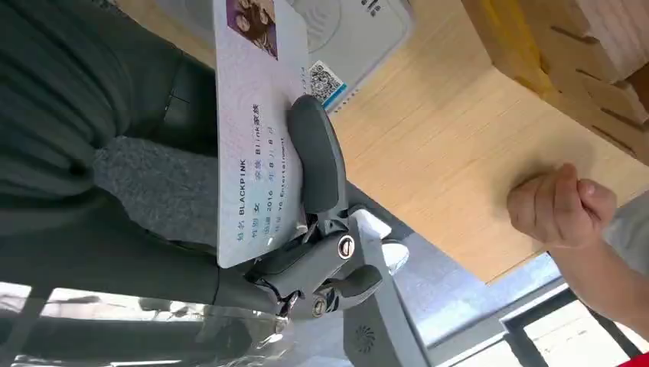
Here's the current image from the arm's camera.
Give me the range from the camera to the sensor near <360, 30>. [centimetres]

17.9 cm.

Next: the spot at pixel <171, 212> or the spot at pixel <494, 204>, which is closer to the camera?

The spot at pixel <494, 204>.

How distant is the spot at pixel <171, 212> from the sensor near <360, 30>? [centimetres]

123.3 cm.

Please report the distance between the lens and the spot at pixel <498, 32>. [centimetres]

20.0 cm.

